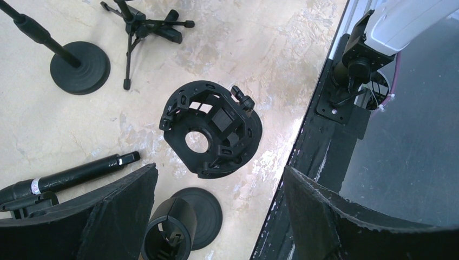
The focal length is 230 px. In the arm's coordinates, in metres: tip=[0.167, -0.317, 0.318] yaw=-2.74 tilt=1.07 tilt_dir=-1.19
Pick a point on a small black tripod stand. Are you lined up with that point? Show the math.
Small black tripod stand: pixel (141, 26)
Spot straight below the gripper: (221, 175)
Error right in the image ~ -0.164 m
Error up in the image ~ 0.297 m
Image right, in the arm's axes = (cos(yaw), sin(yaw)) = (cos(-2.74), sin(-2.74)) = (-0.920, -0.391)
Image up, in the arm's axes = (-sin(yaw), cos(yaw)) = (0.391, -0.920)
Move = error right * image right + error up * image up = -0.164 * (-0.920, -0.391) + 0.297 * (0.391, -0.920) = (0.267, -0.209) m
New position = tip + move = (0.167, -0.317) + (0.267, -0.209) = (0.434, -0.526) m
Length of the move = sqrt(0.267**2 + (-0.209)**2) = 0.339 m
Lined up (within 0.02 m)? 0.339 >= 0.02, so no
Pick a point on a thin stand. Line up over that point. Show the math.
Thin stand: pixel (80, 62)
Spot straight below the gripper: (221, 175)
Error right in the image ~ -0.278 m
Error up in the image ~ 0.222 m
Image right, in the arm's axes = (cos(yaw), sin(yaw)) = (cos(-2.74), sin(-2.74)) = (-0.920, -0.391)
Image up, in the arm's axes = (-sin(yaw), cos(yaw)) = (0.391, -0.920)
Move = error right * image right + error up * image up = -0.278 * (-0.920, -0.391) + 0.222 * (0.391, -0.920) = (0.343, -0.096) m
New position = tip + move = (0.167, -0.317) + (0.343, -0.096) = (0.510, -0.413) m
Length of the move = sqrt(0.343**2 + (-0.096)**2) = 0.356 m
Lined up before moving (within 0.02 m)? 0.356 >= 0.02, so no
